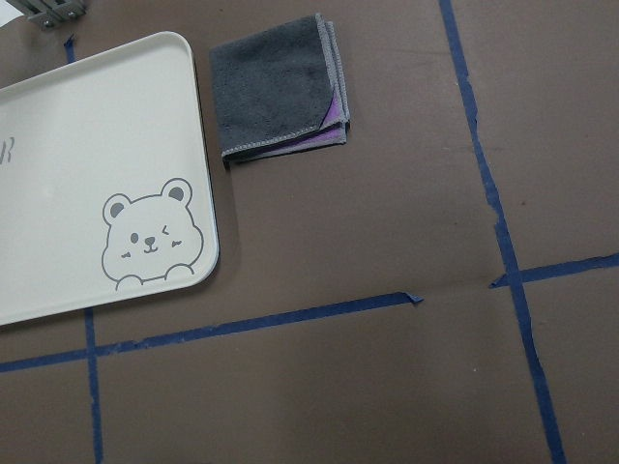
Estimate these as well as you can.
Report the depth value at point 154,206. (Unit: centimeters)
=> Point 154,206 sits 44.7 centimeters from the camera.
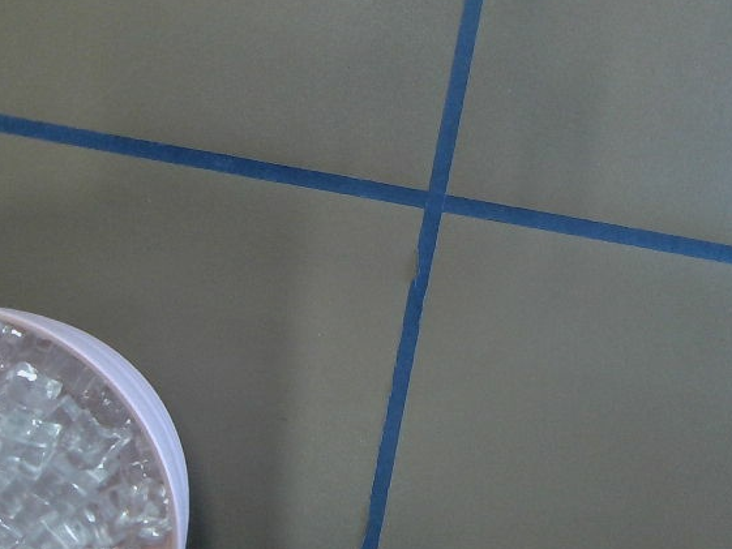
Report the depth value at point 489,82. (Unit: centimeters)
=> Point 489,82 sits 33.6 centimeters from the camera.
